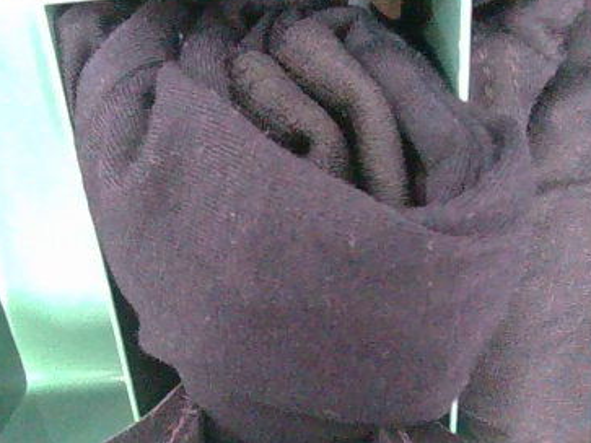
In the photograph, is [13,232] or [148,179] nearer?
[148,179]

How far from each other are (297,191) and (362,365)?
28 mm

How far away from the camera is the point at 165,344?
9.8cm

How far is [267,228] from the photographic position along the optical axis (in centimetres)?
8.6

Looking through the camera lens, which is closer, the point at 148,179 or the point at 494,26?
the point at 148,179

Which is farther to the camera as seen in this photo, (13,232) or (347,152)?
(13,232)

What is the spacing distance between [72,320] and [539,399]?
0.13 meters

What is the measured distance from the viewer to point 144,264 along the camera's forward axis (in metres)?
0.09

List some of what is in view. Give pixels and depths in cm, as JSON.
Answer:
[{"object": "green tray", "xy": [52, 258], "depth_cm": 18.5}, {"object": "underwear", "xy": [311, 272], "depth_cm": 8.8}]

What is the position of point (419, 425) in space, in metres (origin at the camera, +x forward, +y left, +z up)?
(0.100, -0.020, -0.033)

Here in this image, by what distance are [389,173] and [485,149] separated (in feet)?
0.05

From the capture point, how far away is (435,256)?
8.9 centimetres

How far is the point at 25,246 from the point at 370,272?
131 mm

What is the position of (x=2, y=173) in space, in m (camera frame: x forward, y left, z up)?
(0.177, 0.080, 0.013)

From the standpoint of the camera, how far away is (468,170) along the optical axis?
9.1 cm

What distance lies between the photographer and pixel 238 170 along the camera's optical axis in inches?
3.37

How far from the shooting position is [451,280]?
0.09 m

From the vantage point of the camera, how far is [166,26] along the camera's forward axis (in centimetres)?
9.8
